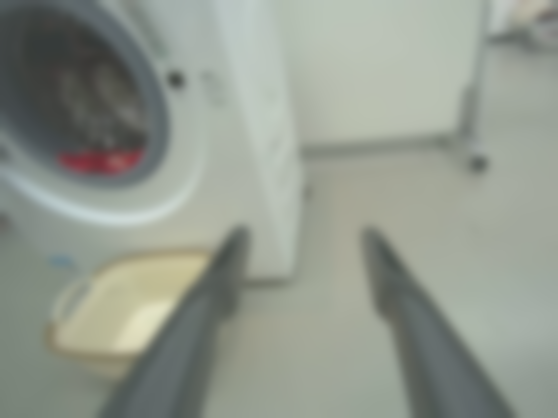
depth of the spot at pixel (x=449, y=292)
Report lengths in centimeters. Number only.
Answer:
52.3
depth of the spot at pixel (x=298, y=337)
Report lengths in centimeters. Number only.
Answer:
51.8
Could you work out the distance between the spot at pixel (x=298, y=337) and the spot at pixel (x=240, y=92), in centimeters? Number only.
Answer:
43.3
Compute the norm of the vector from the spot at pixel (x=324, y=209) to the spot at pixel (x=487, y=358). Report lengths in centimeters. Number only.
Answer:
54.3
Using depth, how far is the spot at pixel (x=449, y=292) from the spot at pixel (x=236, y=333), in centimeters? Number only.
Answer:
42.9
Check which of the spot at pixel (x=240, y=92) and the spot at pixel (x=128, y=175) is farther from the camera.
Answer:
spot at pixel (x=128, y=175)
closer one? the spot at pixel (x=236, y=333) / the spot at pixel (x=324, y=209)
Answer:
spot at pixel (x=236, y=333)
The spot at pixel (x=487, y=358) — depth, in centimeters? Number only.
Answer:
40.9
